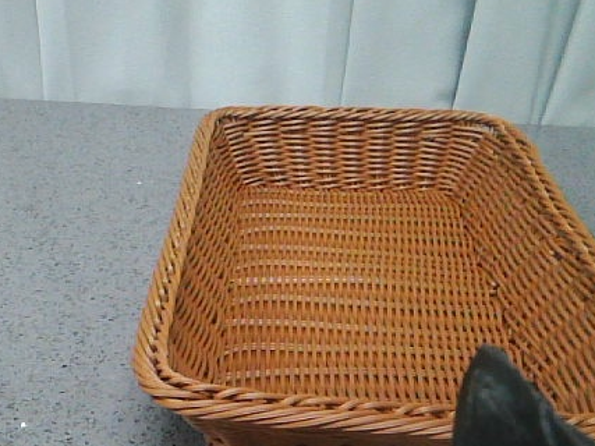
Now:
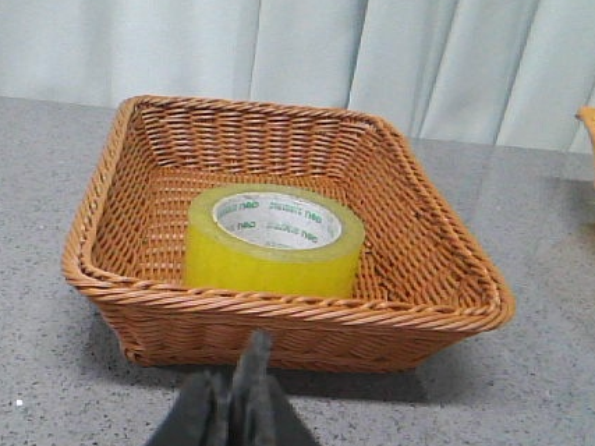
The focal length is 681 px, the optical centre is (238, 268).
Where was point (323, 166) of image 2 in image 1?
[433, 177]
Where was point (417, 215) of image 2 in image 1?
[557, 255]
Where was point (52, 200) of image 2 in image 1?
[129, 233]
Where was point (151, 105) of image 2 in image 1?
[234, 118]
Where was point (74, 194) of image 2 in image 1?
[153, 224]
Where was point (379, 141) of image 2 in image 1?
[502, 149]
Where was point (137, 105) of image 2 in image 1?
[219, 119]
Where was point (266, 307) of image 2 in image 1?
[381, 423]
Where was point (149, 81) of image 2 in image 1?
[231, 77]
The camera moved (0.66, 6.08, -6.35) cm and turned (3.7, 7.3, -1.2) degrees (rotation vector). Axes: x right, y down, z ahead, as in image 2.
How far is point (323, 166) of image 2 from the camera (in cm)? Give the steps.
Match in image 1: (433, 177)
Lens distortion: small
Without the rotation = (433, 177) rotated by (-3.7, -7.3, 1.2) degrees = (342, 226)
Shift in y = 226 - 166 = 60 px
Pixels from centre = 226 - 268 = -42 px
Depth = (focal length * move down - pixels from centre * move ahead) / shift = (681 * 6.08 - (-42) * (-6.35)) / 60 = (4140.48 - 266.7) / 60 = 3873.78 / 60 = 64.6 cm
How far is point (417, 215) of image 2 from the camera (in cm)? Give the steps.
Match in image 1: (557, 255)
Lens distortion: small
Without the rotation = (557, 255) rotated by (-3.7, -7.3, 1.2) degrees = (457, 304)
Shift in y = 304 - 215 = 89 px
Pixels from centre = 304 - 268 = 36 px
Depth = (focal length * move down - pixels from centre * move ahead) / shift = (681 * 6.08 - 36 * (-6.35)) / 89 = (4140.48 - (-228.6)) / 89 = 4369.08 / 89 = 49.1 cm
